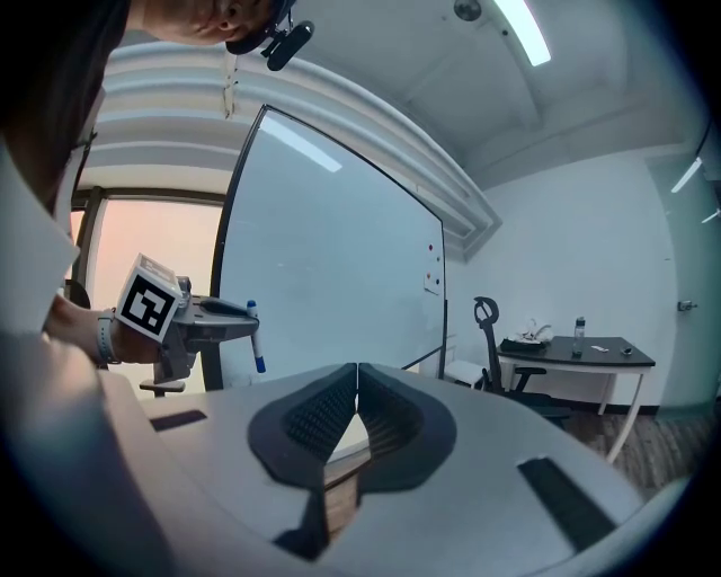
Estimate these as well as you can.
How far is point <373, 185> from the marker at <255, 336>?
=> ~66.3 centimetres
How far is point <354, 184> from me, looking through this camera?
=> ~56.7 centimetres
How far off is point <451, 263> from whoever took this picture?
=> ~177.7 centimetres
